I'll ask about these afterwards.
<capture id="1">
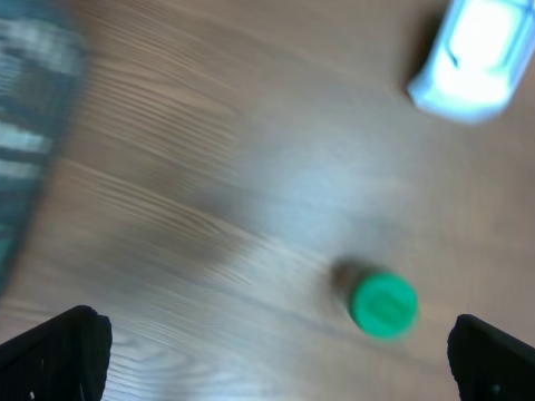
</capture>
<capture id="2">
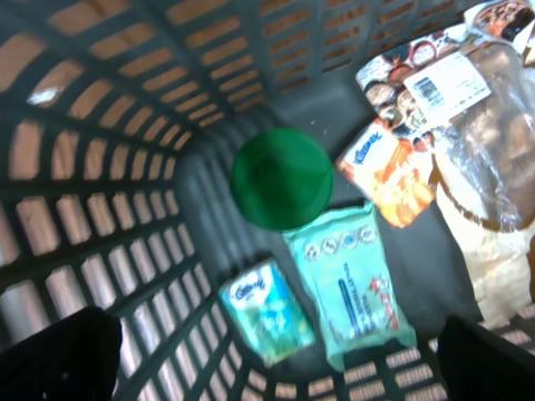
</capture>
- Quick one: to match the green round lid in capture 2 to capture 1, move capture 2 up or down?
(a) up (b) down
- (b) down
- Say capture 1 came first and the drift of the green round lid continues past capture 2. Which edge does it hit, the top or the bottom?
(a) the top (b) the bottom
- (a) the top
